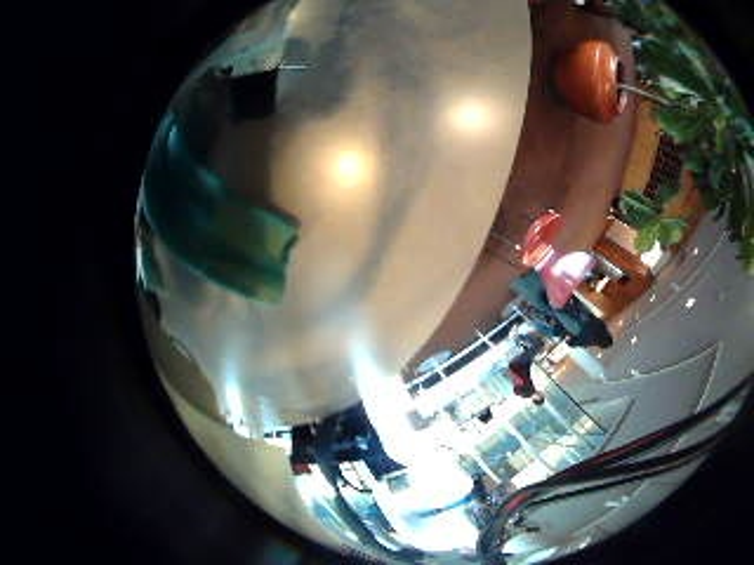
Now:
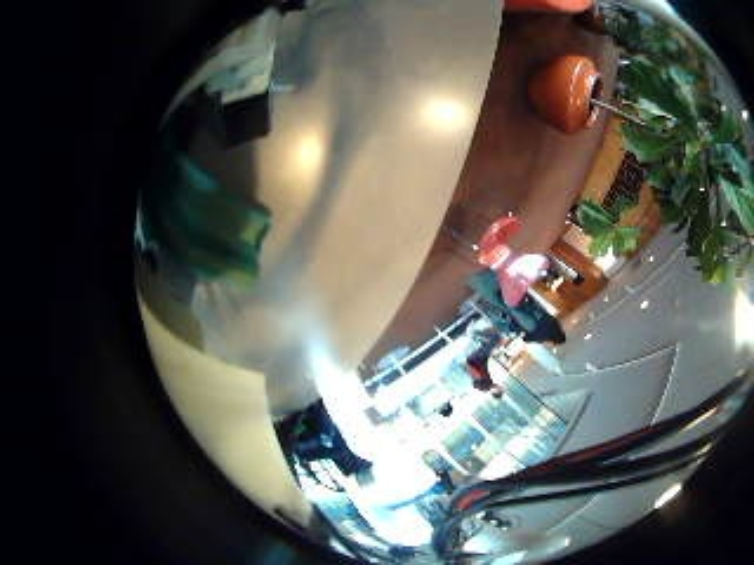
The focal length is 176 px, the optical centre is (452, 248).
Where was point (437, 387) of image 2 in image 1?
[476, 392]
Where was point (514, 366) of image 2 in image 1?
[557, 372]
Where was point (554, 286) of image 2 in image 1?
[599, 286]
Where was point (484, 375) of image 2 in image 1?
[526, 381]
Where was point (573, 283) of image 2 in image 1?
[619, 283]
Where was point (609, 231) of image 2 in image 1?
[653, 224]
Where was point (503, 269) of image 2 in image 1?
[547, 270]
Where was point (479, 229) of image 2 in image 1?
[520, 229]
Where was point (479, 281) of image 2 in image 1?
[522, 283]
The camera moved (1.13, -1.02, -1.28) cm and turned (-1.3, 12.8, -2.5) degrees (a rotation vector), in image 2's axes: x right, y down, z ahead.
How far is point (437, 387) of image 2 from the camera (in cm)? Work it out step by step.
Same point in image 1: (476, 392)
Lens distortion: too large to triangulate
Depth ≈ 336.9 cm
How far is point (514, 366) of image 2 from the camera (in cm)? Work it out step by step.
Same point in image 1: (557, 372)
Lens distortion: too large to triangulate
Depth ≈ 602.3 cm
